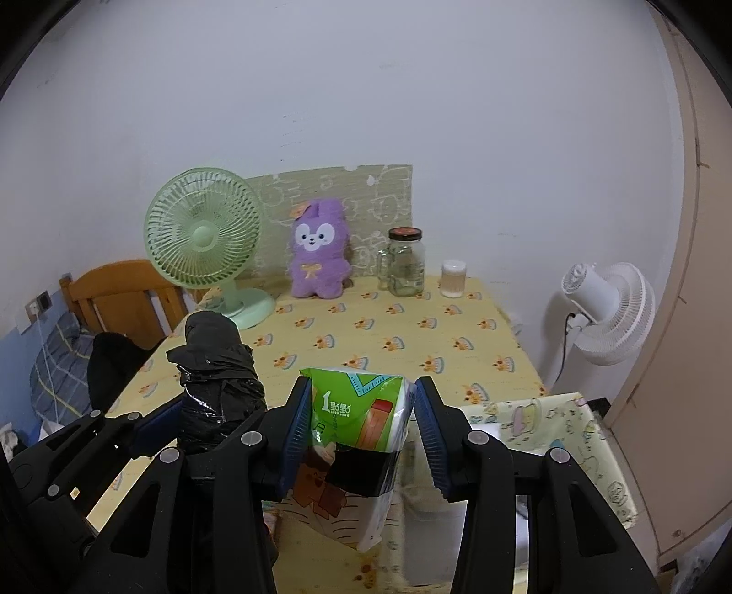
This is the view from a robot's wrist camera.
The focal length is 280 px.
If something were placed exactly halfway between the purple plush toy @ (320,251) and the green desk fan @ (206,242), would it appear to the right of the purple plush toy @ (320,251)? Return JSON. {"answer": "no"}
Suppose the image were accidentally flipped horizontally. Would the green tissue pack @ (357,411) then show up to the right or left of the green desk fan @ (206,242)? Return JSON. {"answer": "left"}
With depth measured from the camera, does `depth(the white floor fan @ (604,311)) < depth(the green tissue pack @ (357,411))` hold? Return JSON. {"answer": "no"}
